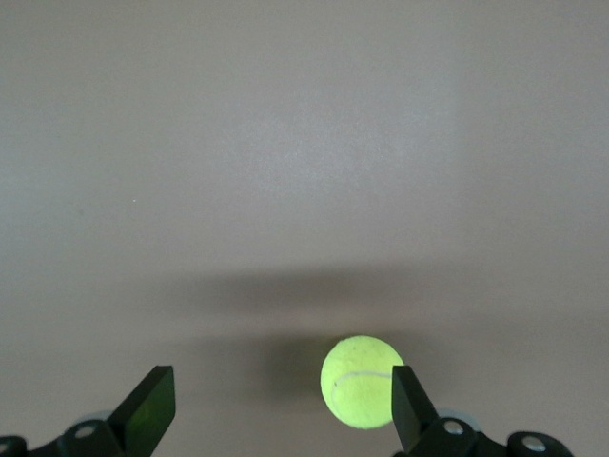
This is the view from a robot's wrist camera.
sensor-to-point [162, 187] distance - 302 millimetres
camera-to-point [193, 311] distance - 309 millimetres
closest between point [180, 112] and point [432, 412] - point [432, 412]
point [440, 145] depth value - 299 millimetres
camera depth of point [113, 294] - 308 millimetres
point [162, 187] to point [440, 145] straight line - 229 millimetres
